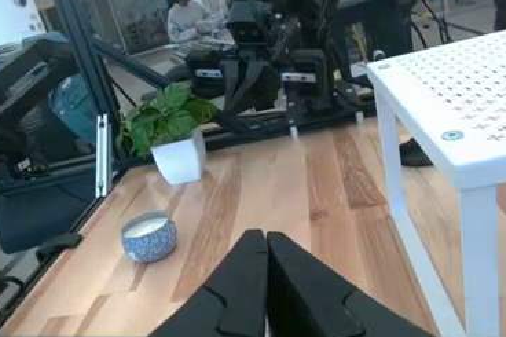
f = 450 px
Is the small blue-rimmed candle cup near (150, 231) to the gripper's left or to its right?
Left, judging by the image.
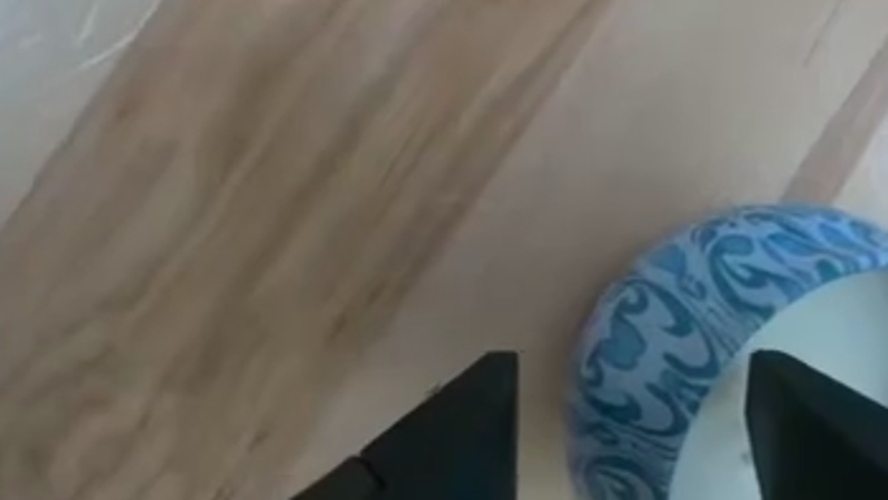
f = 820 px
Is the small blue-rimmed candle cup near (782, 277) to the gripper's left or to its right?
Right, judging by the image.
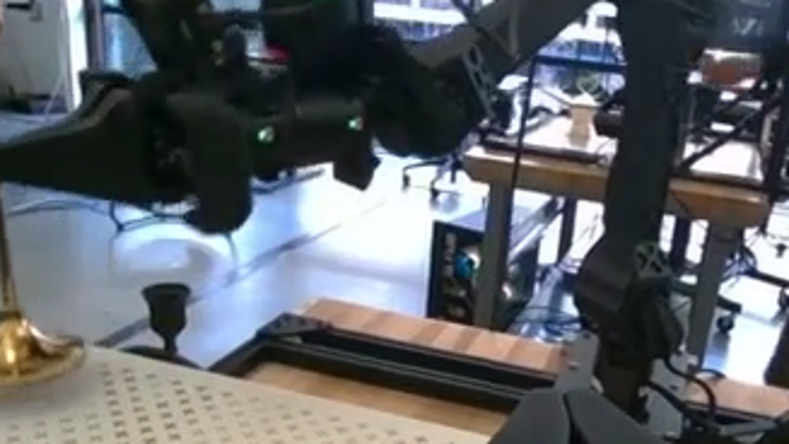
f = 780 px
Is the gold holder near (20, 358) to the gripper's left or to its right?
Left, judging by the image.
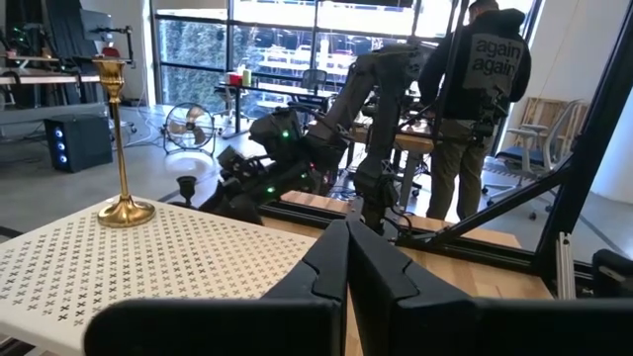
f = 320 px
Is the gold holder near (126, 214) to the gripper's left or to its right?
Left, judging by the image.
